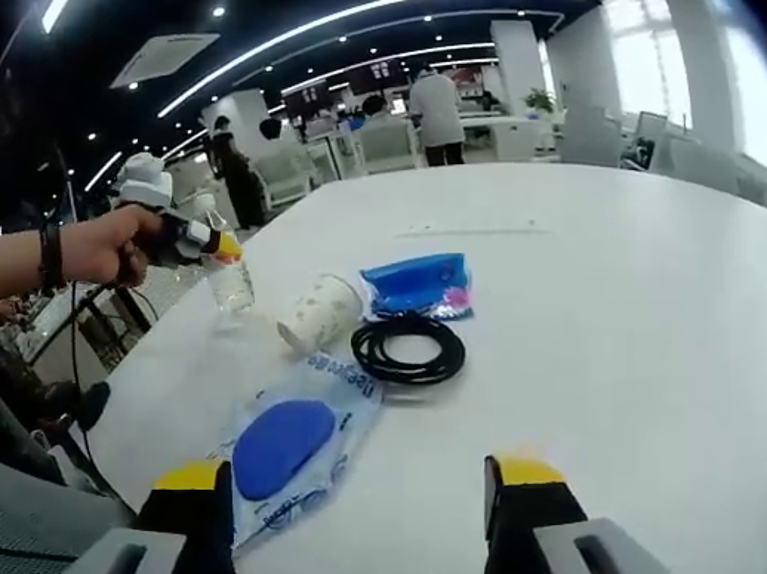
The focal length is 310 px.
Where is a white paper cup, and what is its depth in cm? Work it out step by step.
Pixel: (329, 309)
Edges: (291, 346), (351, 286)
Apparent span = √((351 - 291)² + (346 - 286)²) = 85 px
True span ≈ 9.2 cm
Depth = focal length × true span / apparent span = 310 × 9.2 / 85 = 33.6 cm
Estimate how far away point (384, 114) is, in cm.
209.9
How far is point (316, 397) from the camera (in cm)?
29.1
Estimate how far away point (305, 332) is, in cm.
32.5
